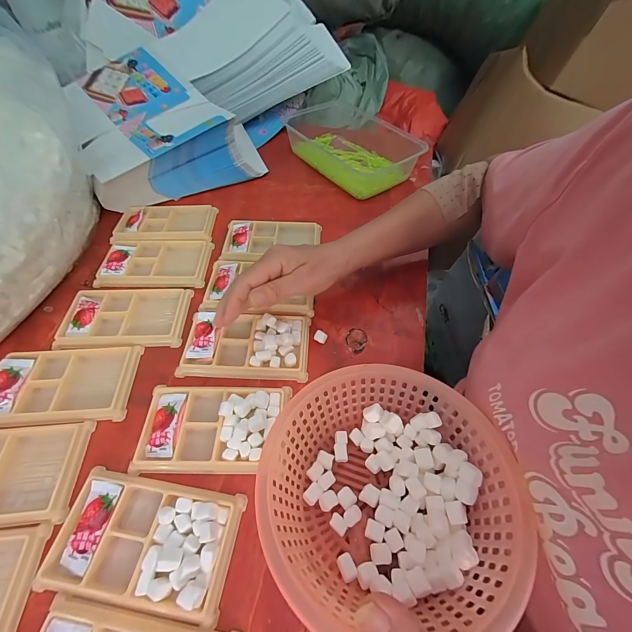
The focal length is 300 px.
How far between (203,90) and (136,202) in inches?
9.95

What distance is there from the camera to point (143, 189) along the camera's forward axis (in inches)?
17.77

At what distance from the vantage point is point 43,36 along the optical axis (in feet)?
2.152

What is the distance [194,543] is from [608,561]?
10.03 inches

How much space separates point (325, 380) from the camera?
253 millimetres

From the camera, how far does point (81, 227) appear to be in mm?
401

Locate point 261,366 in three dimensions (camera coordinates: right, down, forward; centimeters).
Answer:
(-5.7, 5.3, 31.2)

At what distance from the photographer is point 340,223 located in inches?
17.77

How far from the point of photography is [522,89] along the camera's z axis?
0.723 meters

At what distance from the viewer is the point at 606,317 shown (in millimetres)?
172

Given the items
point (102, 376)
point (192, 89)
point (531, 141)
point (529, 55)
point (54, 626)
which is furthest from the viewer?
point (531, 141)

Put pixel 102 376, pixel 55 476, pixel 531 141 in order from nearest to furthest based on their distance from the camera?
pixel 55 476, pixel 102 376, pixel 531 141

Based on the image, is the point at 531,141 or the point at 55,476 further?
the point at 531,141

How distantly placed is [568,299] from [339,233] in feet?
1.004

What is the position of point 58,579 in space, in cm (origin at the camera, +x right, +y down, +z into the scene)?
(-18.7, 19.1, 21.6)

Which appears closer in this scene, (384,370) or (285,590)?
(285,590)

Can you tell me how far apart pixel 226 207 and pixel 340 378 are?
1.154ft

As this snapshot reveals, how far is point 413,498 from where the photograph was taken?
0.229 meters

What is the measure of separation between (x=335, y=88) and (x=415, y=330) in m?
0.634

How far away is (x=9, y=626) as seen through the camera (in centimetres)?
20.6

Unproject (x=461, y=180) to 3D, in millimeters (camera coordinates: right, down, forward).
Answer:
(163, -151, 334)

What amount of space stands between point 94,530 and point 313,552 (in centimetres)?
16.9

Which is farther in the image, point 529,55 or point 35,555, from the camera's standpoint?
point 529,55
